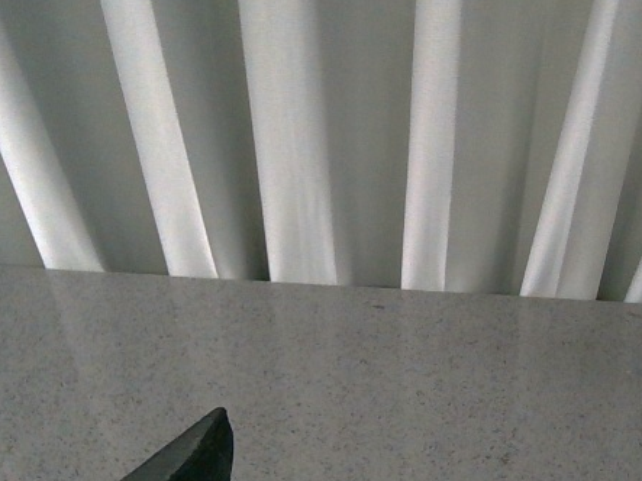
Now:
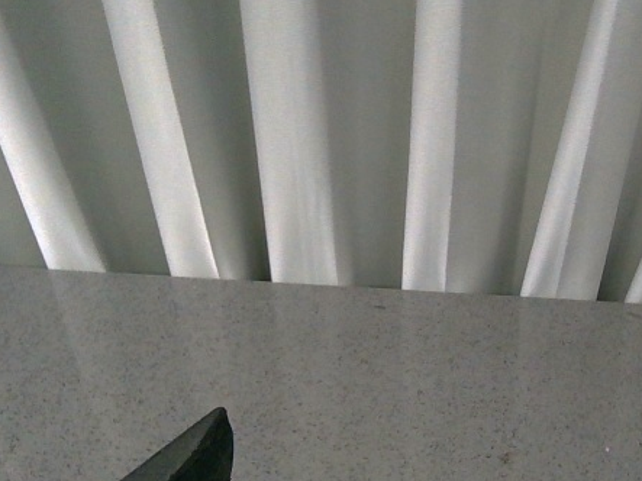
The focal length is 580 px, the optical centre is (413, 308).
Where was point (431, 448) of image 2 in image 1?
[430, 448]
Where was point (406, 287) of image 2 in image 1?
[405, 287]
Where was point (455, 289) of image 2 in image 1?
[455, 288]
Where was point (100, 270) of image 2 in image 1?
[98, 270]
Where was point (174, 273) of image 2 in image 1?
[172, 272]
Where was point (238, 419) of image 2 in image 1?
[237, 419]
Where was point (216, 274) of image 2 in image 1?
[215, 274]
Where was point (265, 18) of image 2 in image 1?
[264, 17]
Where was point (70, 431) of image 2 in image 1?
[68, 431]
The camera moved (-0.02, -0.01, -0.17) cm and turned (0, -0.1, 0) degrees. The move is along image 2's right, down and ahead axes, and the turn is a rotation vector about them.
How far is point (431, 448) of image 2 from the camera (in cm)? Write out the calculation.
Same point in image 1: (430, 448)
Lens distortion: small
Without the rotation = (430, 448) rotated by (0, 0.1, 0) degrees = (431, 448)
Disparity in x = 431 - 431 = 0 px, too small to triangulate
Depth by eye ~ 46.0 cm
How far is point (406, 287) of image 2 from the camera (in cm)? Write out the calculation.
Same point in image 1: (405, 287)
Lens distortion: small
Without the rotation = (405, 287) rotated by (0, 0.1, 0) degrees = (406, 287)
Disparity in x = 406 - 406 = 0 px, too small to triangulate
Depth by eye ~ 67.6 cm
